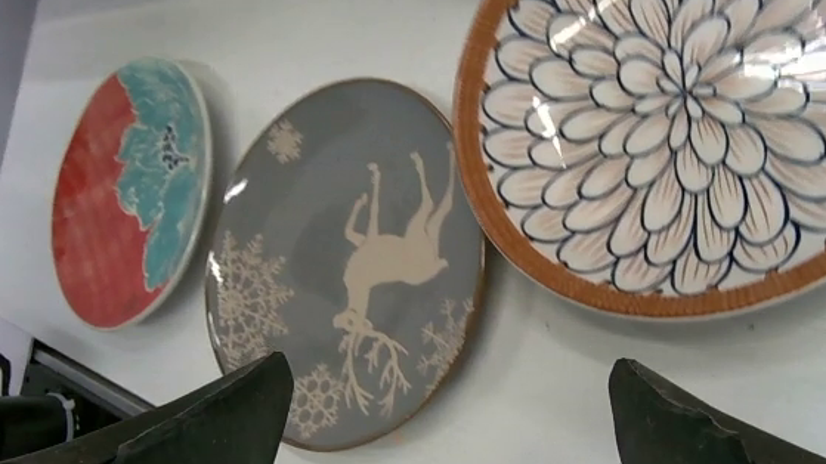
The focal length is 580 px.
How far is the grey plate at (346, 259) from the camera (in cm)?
32.7
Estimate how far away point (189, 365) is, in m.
0.421
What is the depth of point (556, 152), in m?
0.280
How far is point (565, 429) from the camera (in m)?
0.271
